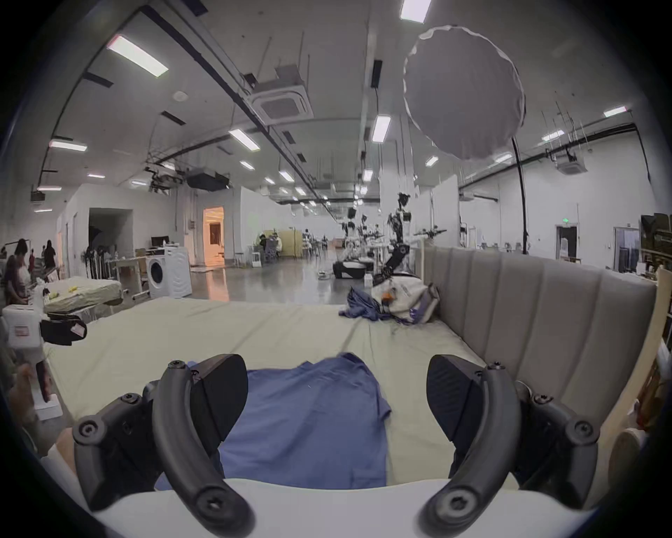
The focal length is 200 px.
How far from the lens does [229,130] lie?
341.0cm

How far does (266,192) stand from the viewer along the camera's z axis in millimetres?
7825

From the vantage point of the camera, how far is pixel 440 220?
287.4 centimetres

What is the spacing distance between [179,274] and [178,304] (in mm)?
2154

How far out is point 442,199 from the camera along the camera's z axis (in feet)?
9.005

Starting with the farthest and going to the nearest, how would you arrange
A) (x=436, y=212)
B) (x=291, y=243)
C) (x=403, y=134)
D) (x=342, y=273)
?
(x=291, y=243) > (x=403, y=134) > (x=342, y=273) > (x=436, y=212)

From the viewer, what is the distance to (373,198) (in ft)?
25.386

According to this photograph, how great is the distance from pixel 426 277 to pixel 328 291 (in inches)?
102.33

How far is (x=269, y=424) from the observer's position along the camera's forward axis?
333mm

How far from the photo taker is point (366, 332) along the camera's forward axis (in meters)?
0.804

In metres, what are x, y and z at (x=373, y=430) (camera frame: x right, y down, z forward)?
(0.079, 0.339, 0.325)

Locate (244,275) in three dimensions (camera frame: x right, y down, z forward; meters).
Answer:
(-2.532, 0.173, 5.164)

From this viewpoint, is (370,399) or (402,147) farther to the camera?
(402,147)

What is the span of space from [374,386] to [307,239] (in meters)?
7.755

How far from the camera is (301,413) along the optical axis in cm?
37.3

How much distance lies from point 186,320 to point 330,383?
0.863m

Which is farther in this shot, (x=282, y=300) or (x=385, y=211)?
(x=385, y=211)

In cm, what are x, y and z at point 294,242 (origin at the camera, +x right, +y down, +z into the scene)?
(-165.8, -107.5, 787.0)

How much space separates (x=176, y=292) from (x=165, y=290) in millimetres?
189

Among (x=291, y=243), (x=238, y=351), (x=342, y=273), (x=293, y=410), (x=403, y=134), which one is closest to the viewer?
(x=293, y=410)

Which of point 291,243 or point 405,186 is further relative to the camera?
point 291,243

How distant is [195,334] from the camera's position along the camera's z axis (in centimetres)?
71.3

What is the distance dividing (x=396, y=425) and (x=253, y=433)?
0.305m
